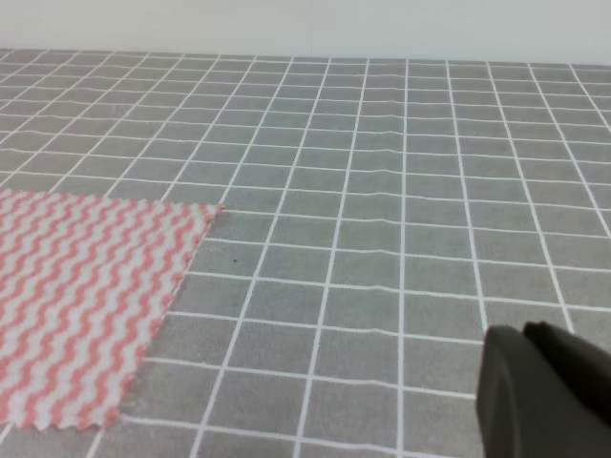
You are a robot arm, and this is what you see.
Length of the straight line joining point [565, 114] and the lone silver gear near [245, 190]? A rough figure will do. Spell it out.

not in this picture

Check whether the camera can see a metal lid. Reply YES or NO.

NO

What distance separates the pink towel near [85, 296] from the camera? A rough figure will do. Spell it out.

thirty-nine centimetres

